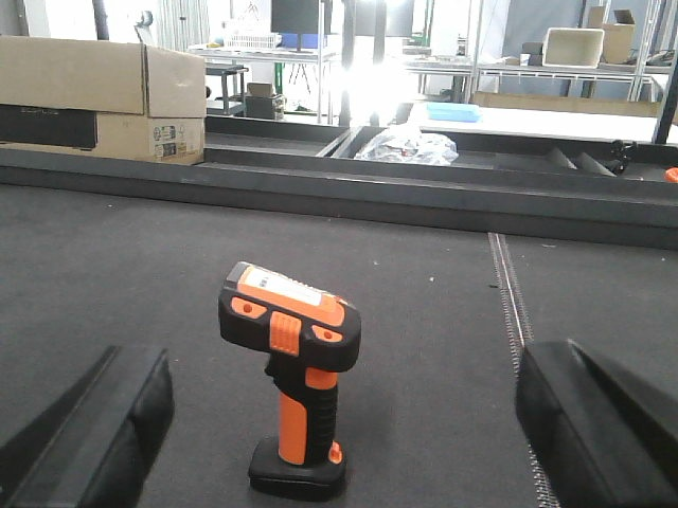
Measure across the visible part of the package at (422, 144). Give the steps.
Real size ≈ 28.8 cm
Edges: (370, 141), (455, 147)
Size in pixels = √((455 - 370)² + (147 - 141)²) = 85 px
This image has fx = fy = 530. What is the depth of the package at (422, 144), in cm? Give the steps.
Distance = focal length × real size / size in pixels = 530 × 28.8 / 85 = 179.6 cm
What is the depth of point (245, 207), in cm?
103.5
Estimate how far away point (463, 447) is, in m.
0.48
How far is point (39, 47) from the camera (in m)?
1.02
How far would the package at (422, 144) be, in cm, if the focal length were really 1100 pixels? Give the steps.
Distance = focal length × real size / size in pixels = 1100 × 28.8 / 85 = 372.7 cm
